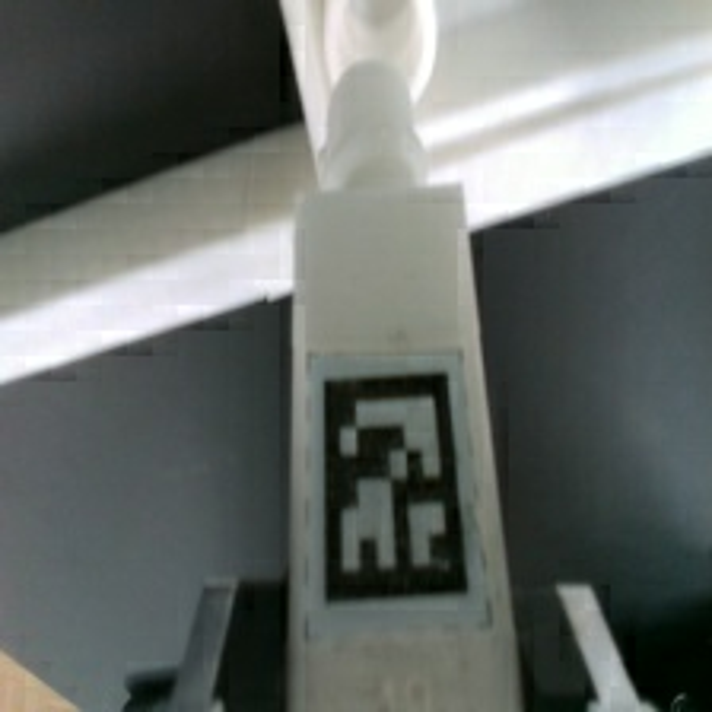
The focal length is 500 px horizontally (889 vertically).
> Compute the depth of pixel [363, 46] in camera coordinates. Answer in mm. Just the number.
147
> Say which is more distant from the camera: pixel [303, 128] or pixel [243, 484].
pixel [243, 484]
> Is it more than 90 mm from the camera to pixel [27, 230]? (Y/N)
Y
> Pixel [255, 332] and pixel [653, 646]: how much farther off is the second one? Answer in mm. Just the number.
234
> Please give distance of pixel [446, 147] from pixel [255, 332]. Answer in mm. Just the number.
120
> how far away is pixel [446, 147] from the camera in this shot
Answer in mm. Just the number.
167
